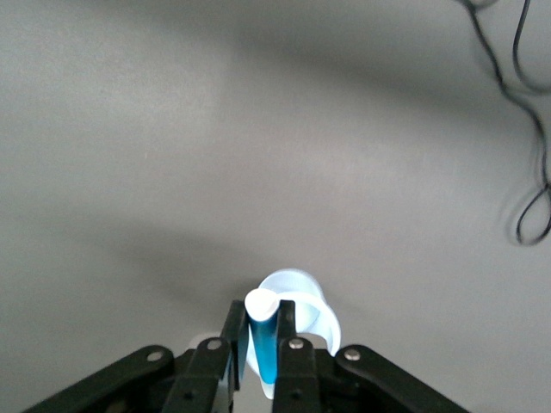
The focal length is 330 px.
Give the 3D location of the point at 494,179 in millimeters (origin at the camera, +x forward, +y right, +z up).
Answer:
(388, 255, 33)

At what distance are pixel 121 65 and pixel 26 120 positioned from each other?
0.132 metres

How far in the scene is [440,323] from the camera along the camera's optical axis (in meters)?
0.401

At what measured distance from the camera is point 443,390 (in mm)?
407

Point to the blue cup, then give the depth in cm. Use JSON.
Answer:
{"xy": [305, 303], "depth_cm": 33.6}

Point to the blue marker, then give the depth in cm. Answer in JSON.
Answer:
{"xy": [262, 337], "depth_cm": 14.9}

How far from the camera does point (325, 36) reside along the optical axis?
1.238ft

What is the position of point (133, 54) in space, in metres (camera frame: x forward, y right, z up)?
(0.383, -0.167, 0.178)

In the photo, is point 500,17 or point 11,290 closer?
point 500,17

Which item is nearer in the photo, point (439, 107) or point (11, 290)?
point (439, 107)

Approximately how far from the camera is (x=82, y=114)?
0.389 meters

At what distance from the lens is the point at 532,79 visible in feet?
1.238

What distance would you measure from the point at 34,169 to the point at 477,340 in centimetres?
57.3

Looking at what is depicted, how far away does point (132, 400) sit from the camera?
0.356 ft

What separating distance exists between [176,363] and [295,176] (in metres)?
0.296

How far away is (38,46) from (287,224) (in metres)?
0.356

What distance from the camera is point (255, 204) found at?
39.4 centimetres

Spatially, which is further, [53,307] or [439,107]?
[53,307]

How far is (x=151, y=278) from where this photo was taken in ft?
1.319
